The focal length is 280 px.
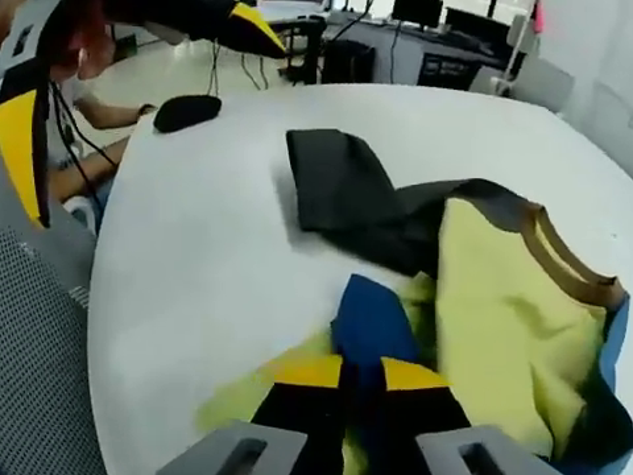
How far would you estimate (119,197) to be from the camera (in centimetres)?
23.5

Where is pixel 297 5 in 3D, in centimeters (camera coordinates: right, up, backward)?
(-5.9, 48.0, -43.5)

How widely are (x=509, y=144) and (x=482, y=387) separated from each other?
1.418ft

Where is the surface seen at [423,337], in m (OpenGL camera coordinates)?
(0.061, -0.059, -0.148)

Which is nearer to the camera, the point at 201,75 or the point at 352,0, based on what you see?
the point at 201,75

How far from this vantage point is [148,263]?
0.609ft

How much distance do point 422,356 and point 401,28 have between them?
2677mm

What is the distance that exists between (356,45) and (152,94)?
2.211m

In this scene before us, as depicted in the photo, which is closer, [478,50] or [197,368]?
[197,368]

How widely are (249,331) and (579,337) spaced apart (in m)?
0.249

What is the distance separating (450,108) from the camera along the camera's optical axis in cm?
44.0

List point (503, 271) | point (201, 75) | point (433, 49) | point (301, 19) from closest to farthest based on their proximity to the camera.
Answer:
point (503, 271), point (301, 19), point (433, 49), point (201, 75)

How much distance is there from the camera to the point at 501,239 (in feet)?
0.669

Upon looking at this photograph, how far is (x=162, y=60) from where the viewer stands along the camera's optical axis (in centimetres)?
328.4

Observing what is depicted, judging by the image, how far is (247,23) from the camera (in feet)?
0.417

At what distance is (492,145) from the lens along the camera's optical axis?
35.1 centimetres

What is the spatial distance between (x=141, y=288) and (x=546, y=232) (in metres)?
0.359

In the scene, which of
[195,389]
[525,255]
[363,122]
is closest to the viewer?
[195,389]

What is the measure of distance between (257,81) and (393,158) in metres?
2.959

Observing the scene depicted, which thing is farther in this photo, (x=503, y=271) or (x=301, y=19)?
(x=301, y=19)

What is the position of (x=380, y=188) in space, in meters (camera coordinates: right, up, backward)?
(0.052, 0.040, -0.220)

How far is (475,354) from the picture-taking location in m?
0.109

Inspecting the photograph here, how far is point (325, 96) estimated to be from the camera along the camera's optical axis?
41.3 centimetres
